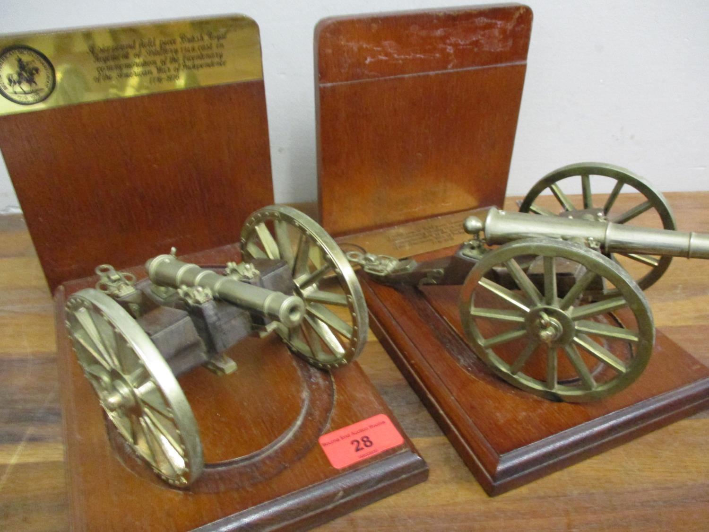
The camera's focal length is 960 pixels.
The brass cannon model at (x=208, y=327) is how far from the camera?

0.343 metres, roughly.

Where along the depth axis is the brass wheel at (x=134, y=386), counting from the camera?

Somewhere near 0.319 metres.

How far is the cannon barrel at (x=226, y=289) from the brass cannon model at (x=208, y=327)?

Roughly 0.015 metres in a straight line.

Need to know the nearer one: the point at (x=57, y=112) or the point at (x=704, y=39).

The point at (x=57, y=112), by the look of it.

